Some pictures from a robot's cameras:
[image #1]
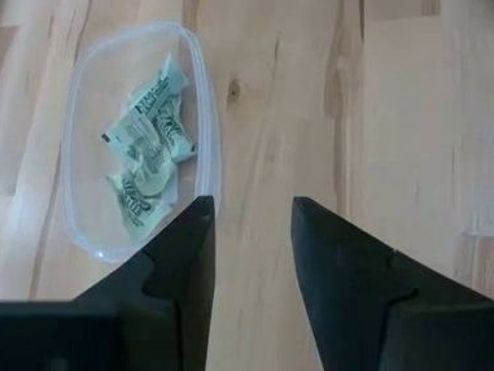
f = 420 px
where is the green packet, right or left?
Left.
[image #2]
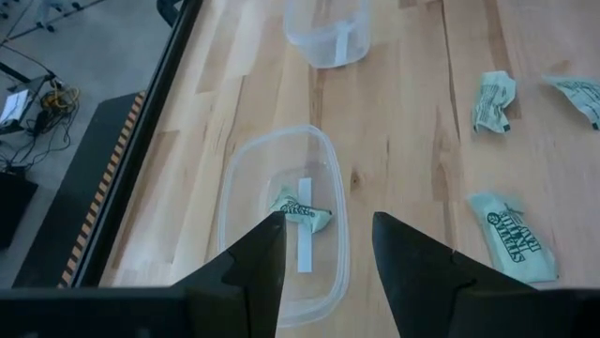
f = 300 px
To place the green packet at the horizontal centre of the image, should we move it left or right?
Left.
